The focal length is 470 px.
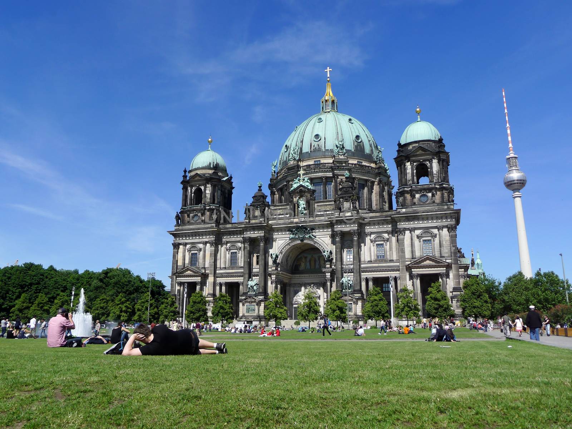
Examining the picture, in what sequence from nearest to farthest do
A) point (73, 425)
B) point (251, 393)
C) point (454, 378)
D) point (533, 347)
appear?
point (73, 425) → point (251, 393) → point (454, 378) → point (533, 347)

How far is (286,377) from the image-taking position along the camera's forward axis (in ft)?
33.3

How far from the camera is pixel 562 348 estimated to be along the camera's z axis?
795 inches

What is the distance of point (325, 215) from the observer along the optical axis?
260 ft

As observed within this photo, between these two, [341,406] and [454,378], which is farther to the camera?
[454,378]

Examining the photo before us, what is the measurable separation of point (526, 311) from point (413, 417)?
76699 millimetres

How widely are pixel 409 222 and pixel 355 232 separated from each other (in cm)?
847

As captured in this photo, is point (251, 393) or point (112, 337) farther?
point (112, 337)

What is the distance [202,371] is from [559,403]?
697 centimetres

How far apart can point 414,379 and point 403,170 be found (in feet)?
232

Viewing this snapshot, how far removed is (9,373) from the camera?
9891mm

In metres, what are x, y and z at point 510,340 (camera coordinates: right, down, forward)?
(13.72, 7.70, 28.50)

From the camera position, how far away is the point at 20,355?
14.4 meters

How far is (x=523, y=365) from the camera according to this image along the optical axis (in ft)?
39.8

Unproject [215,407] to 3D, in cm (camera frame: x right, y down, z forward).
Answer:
(-114, 309, 747)

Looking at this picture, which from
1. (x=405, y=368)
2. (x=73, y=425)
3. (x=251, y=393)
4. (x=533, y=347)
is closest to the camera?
(x=73, y=425)

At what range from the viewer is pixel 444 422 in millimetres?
6809

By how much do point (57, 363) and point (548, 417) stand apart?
10.9m

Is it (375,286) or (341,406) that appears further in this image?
(375,286)

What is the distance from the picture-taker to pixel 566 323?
5728 centimetres

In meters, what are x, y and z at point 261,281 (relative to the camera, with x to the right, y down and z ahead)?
(-4.10, 11.17, 78.19)

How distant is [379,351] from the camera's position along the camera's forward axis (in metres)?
18.4

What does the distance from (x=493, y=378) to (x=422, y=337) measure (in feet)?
91.6
